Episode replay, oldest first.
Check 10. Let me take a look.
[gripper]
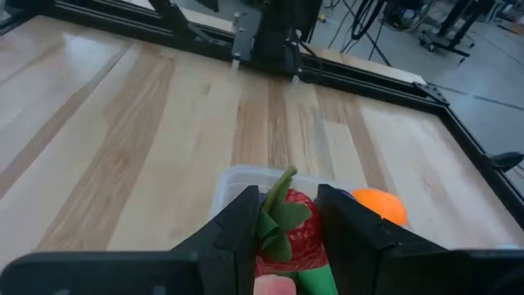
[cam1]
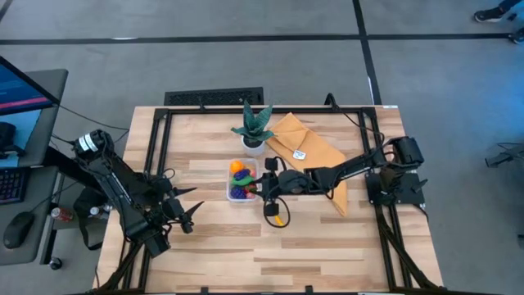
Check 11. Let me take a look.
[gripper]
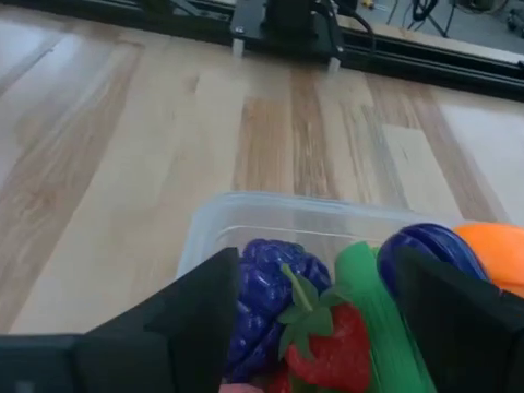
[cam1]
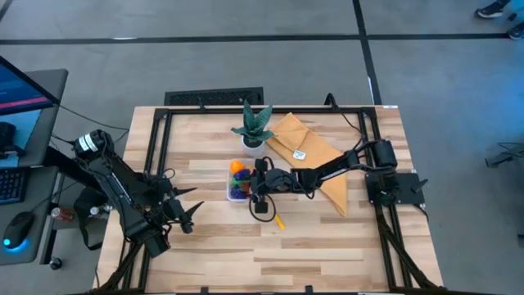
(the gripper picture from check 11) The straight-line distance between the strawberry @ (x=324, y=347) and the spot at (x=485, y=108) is 398 mm.
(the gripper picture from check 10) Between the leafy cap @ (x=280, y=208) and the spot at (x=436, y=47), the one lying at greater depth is the spot at (x=436, y=47).
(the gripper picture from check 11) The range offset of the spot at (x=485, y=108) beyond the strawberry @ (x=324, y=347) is 277 mm.
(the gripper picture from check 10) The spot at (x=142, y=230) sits 223 mm from the camera.
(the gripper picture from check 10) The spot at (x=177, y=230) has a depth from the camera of 231 mm.
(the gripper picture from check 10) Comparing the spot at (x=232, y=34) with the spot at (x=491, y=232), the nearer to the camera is the spot at (x=491, y=232).
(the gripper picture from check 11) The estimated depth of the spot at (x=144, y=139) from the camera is 267 mm.
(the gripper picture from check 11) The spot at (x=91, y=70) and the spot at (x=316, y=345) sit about 306 mm from each other.
